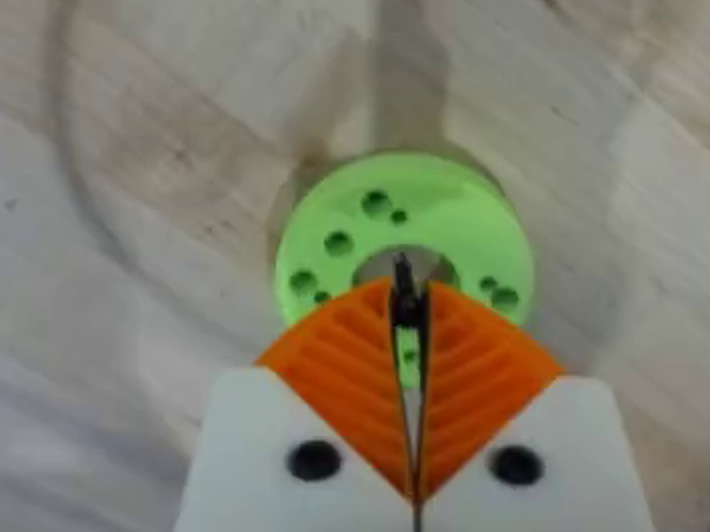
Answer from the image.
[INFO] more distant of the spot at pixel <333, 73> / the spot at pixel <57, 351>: The spot at pixel <57, 351>.
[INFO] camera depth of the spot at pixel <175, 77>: 232 millimetres.
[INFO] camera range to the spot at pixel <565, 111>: 236 millimetres.
